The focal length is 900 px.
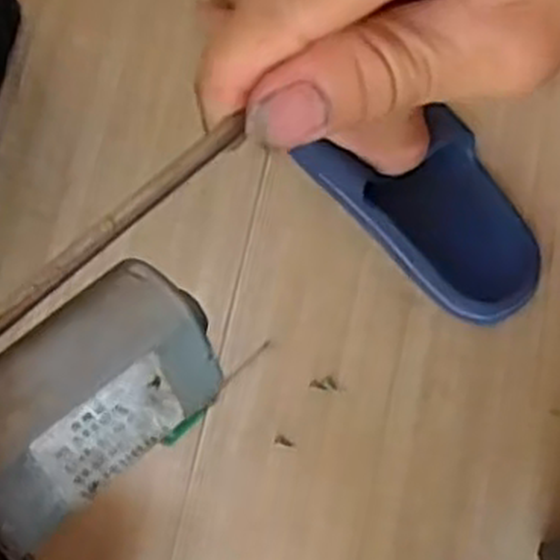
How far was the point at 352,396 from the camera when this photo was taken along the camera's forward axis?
72.7 centimetres

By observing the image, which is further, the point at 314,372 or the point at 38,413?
the point at 314,372

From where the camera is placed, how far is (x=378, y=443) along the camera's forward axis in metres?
0.725

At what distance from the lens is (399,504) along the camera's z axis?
71.4cm

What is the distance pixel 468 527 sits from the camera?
0.714 metres

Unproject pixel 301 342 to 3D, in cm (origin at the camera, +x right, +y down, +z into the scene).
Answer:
(1.6, 5.0, 71.7)

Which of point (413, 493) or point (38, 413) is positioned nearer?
point (38, 413)

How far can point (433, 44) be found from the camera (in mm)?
211

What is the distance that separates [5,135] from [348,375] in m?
0.344

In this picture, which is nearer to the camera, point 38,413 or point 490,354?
point 38,413

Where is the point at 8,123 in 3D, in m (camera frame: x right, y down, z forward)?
(-0.227, -0.130, 0.747)

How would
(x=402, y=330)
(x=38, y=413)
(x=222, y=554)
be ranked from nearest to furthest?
(x=38, y=413)
(x=222, y=554)
(x=402, y=330)

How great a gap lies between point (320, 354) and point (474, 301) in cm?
12.5

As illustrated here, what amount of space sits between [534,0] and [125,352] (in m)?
0.118

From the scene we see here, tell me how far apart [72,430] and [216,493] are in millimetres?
508

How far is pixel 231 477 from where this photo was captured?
0.685 metres

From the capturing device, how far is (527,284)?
72.5 centimetres

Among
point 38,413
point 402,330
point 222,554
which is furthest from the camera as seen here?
point 402,330

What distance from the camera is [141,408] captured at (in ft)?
0.653

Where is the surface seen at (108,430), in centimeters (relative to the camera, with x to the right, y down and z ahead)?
(-3.8, 3.3, 19.5)

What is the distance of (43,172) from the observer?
0.752 meters

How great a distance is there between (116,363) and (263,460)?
518mm

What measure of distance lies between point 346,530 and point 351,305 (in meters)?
0.178
